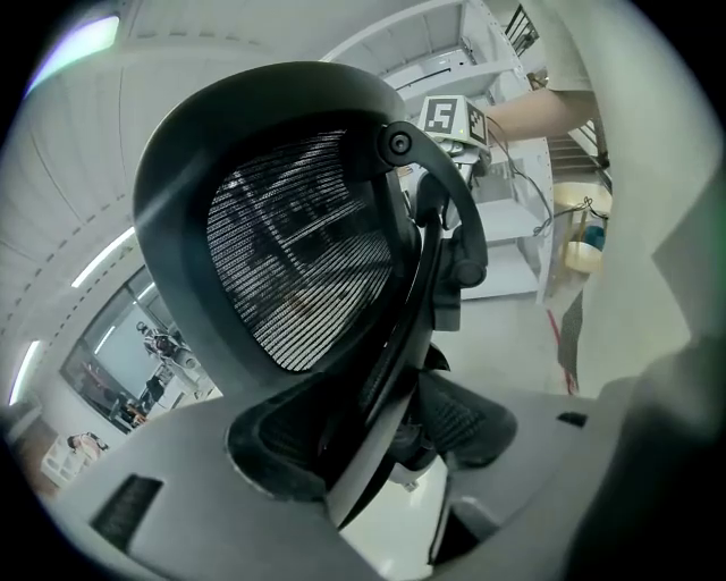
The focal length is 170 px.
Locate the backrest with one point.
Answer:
[301, 245]

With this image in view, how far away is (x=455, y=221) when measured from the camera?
23.8cm

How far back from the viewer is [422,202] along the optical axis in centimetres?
26.6
